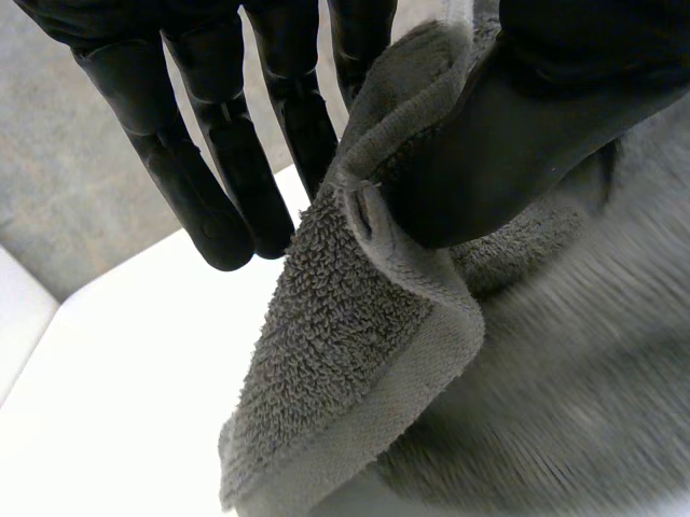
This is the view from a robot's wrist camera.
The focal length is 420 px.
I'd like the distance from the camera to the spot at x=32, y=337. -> 583 mm
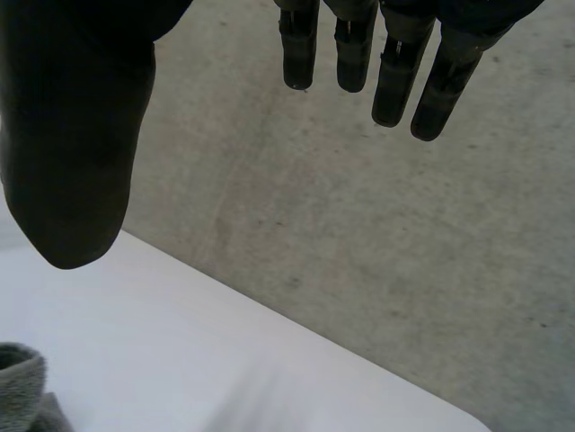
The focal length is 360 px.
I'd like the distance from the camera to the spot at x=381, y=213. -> 665 mm
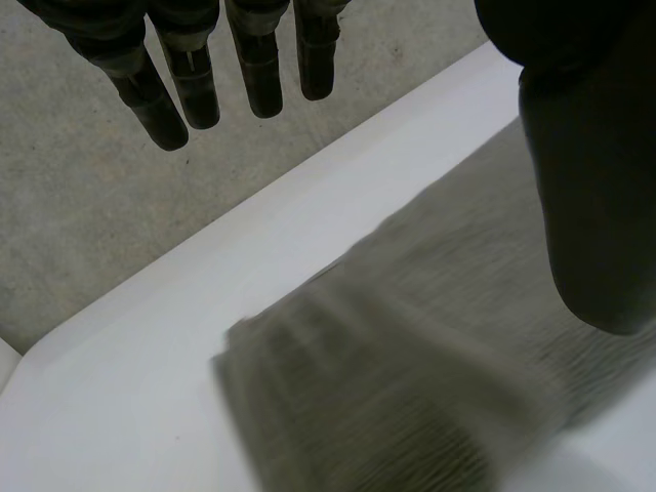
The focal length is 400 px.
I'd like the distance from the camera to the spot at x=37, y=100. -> 527 mm
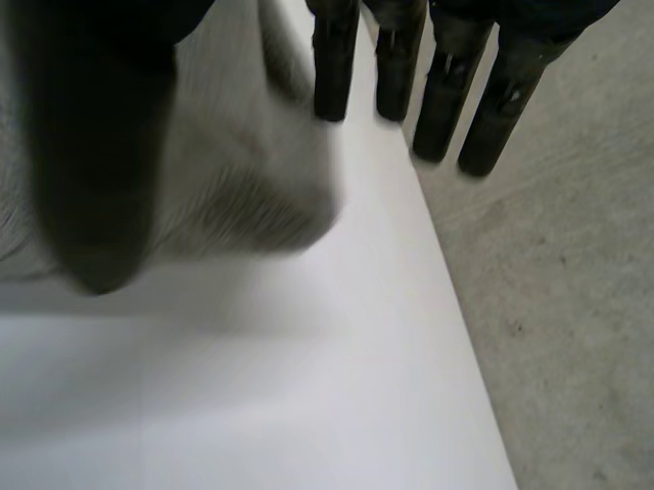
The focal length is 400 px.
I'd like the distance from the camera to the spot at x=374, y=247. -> 500 mm
